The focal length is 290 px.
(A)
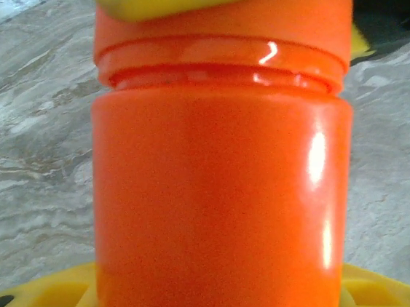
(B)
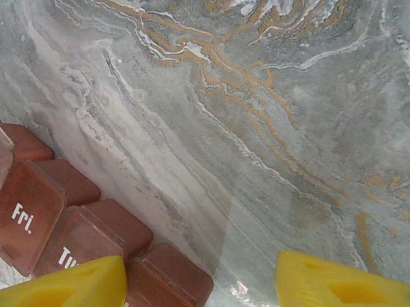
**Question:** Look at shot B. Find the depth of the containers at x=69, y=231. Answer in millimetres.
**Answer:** 99

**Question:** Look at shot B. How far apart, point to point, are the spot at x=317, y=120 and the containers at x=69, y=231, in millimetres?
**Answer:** 91

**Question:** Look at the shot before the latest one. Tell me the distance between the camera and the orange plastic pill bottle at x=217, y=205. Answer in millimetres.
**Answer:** 46

